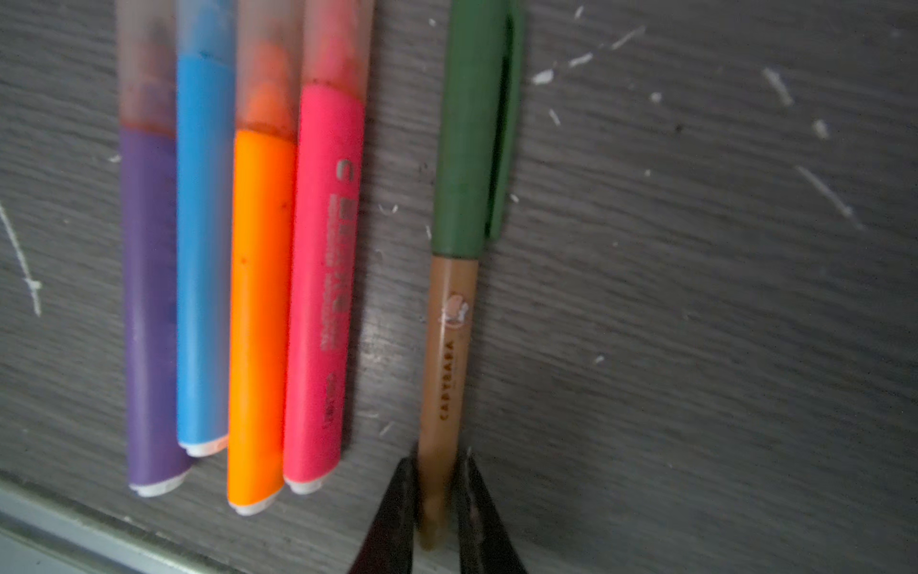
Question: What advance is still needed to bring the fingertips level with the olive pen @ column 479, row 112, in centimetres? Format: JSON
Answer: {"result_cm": 1.6}

